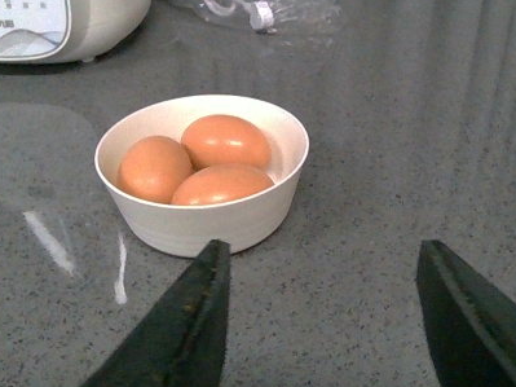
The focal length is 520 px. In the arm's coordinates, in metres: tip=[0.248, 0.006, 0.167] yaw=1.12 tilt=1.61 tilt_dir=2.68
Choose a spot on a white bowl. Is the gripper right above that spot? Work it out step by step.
White bowl: at (177, 229)
Spot straight below the gripper: below the image
Error right in the image ≈ -0.057 m
Error up in the image ≈ 0.128 m
Image right, in the arm's axes = (cos(yaw), sin(yaw)) = (cos(1.12), sin(1.12)) = (0.436, 0.900)
Image up, in the arm's axes = (-sin(yaw), cos(yaw)) = (-0.900, 0.436)
Move = error right × image right + error up × image up = -0.057 × (0.436, 0.900) + 0.128 × (-0.900, 0.436) = (-0.140, 0.005) m
Goal = tip + move = (0.248, 0.006) + (-0.140, 0.005) = (0.108, 0.011) m
Distance to move = √((-0.140)² + 0.005²) = 0.140 m
Lined up (within 0.02 m)? 0.140 ≥ 0.02, so no
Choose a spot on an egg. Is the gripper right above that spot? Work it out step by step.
Egg: at (221, 183)
Spot straight below the gripper: below the image
Error right in the image ≈ -0.036 m
Error up in the image ≈ 0.145 m
Image right, in the arm's axes = (cos(yaw), sin(yaw)) = (cos(1.12), sin(1.12)) = (0.436, 0.900)
Image up, in the arm's axes = (-sin(yaw), cos(yaw)) = (-0.900, 0.436)
Move = error right × image right + error up × image up = -0.036 × (0.436, 0.900) + 0.145 × (-0.900, 0.436) = (-0.146, 0.031) m
Goal = tip + move = (0.248, 0.006) + (-0.146, 0.031) = (0.102, 0.037) m
Distance to move = √((-0.146)² + 0.031²) = 0.149 m
Lined up (within 0.02 m)? 0.149 ≥ 0.02, so no
